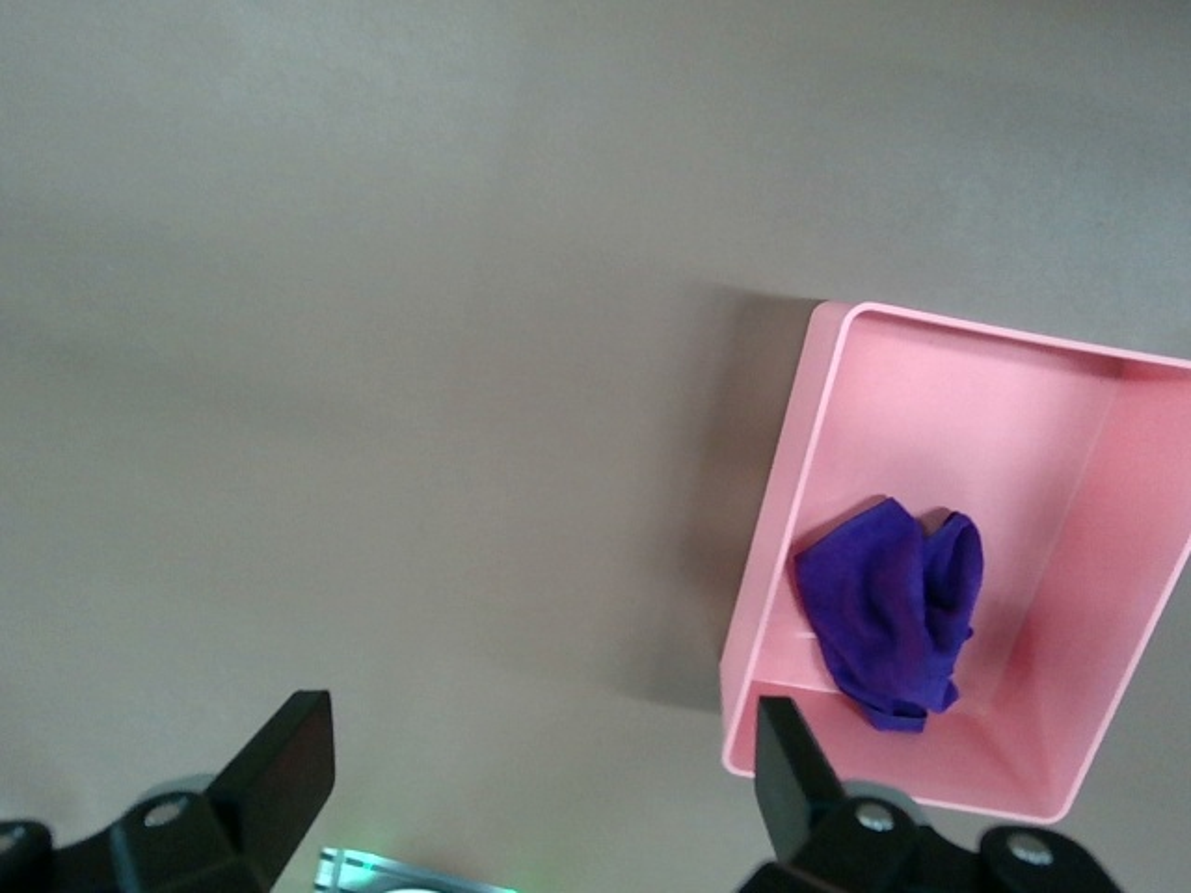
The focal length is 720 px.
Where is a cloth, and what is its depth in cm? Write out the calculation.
Position in the image: (886, 590)
Opposite edges: (868, 510), (944, 708)
Size in pixels = √((944 − 868)² + (708 − 510)²) = 212 px
True size ≈ 14.8 cm
Distance = focal length × true size / size in pixels = 720 × 14.8 / 212 = 50.3 cm
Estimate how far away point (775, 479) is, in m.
0.510
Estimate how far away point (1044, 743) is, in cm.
51.9
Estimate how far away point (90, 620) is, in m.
0.585
